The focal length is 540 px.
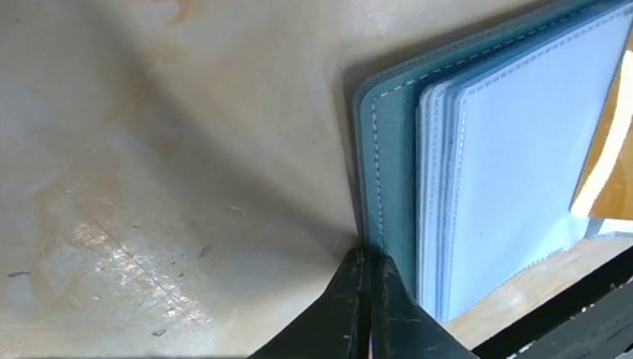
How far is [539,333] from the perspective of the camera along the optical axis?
26.3 centimetres

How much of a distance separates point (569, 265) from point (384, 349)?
0.552 ft

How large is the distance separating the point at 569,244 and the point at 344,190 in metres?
0.097

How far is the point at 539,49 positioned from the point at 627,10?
0.085 feet

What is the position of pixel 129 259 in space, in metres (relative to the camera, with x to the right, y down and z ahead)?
(-0.039, 0.017, 0.115)

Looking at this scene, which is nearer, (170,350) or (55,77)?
(55,77)

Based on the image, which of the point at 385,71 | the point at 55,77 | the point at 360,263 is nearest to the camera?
the point at 55,77

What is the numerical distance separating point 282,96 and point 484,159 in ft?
0.167

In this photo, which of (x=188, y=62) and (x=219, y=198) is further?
(x=219, y=198)

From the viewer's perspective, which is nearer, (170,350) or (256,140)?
(256,140)

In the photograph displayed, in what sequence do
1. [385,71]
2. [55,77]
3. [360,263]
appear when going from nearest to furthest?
1. [55,77]
2. [385,71]
3. [360,263]

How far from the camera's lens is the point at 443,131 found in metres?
0.112

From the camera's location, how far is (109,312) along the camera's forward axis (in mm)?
124

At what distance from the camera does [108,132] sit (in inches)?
3.71

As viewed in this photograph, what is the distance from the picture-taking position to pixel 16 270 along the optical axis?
10.5cm

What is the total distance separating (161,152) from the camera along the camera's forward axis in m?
0.101

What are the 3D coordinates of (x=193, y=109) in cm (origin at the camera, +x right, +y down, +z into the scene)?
(-2.1, -1.2, 9.8)

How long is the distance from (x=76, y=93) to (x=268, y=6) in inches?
1.31

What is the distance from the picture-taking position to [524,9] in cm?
11.3

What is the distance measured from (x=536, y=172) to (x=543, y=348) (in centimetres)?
17.7

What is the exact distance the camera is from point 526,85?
114mm

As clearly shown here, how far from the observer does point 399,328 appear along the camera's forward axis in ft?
0.292

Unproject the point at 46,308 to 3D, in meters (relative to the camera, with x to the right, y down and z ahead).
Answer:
(-0.055, 0.027, 0.115)
